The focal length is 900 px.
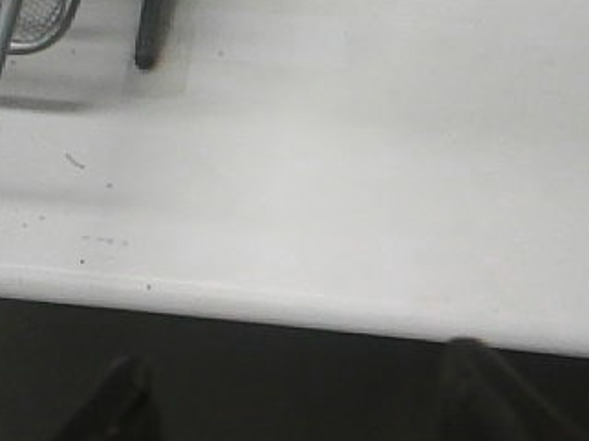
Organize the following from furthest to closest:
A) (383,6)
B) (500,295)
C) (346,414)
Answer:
(346,414) → (383,6) → (500,295)

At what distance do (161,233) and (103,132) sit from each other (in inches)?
2.35

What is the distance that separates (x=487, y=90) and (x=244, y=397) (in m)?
0.68

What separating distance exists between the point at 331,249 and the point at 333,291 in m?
0.02

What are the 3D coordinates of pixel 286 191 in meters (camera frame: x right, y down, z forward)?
(-0.004, -0.013, 0.405)

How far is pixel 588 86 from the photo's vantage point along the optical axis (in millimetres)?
425

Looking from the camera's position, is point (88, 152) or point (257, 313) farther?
point (88, 152)

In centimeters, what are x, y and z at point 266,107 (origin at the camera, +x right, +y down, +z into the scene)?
(-1.3, -5.4, 42.4)

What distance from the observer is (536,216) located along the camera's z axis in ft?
1.30

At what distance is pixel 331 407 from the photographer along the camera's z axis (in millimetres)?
1025

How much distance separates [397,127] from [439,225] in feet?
0.17

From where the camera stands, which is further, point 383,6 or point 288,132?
point 383,6

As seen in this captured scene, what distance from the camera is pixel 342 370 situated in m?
0.94

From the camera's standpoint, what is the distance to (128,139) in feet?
1.37

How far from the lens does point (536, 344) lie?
1.242 ft

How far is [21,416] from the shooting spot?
3.452 ft

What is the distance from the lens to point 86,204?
404 mm

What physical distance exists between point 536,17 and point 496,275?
5.50 inches

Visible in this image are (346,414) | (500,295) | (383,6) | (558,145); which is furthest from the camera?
(346,414)

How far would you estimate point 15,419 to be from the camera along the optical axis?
1.05 meters

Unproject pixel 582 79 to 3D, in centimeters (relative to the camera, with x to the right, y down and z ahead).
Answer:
(13.7, -6.7, 42.7)

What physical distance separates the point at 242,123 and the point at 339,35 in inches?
2.69
